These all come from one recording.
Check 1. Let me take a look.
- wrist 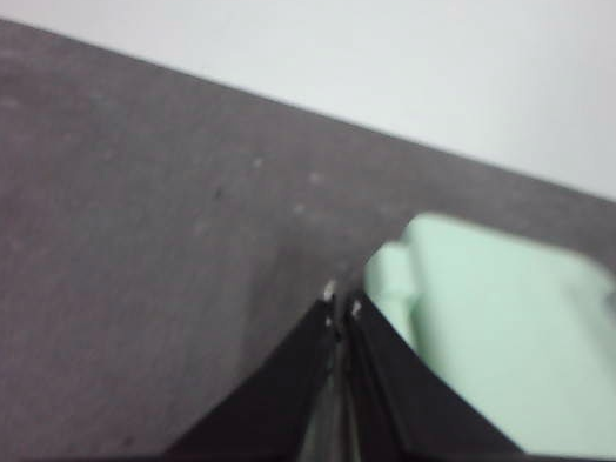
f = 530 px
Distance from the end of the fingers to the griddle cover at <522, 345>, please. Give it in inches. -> 8.1 inches
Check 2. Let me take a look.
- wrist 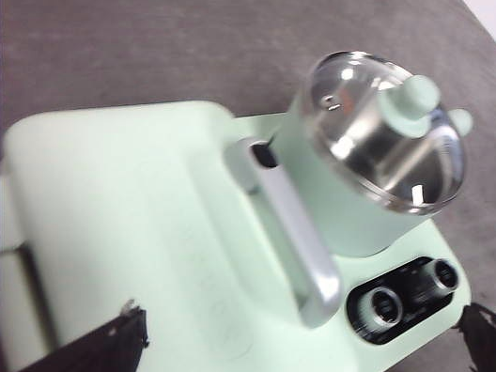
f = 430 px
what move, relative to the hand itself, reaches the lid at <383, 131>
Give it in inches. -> right by 2.3 inches / up by 0.7 inches / forward by 8.7 inches
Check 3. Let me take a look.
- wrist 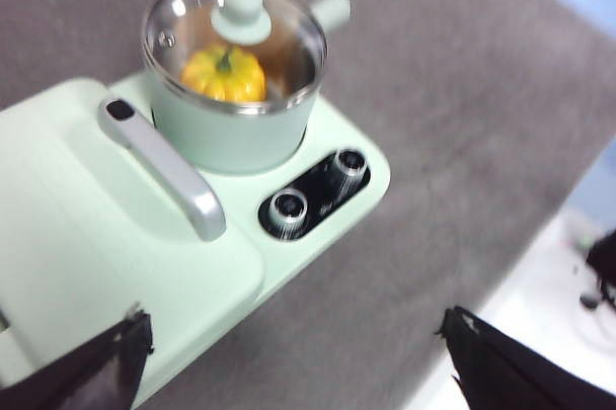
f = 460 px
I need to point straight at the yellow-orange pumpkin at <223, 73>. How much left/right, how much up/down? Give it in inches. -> left by 2.7 inches / up by 1.7 inches
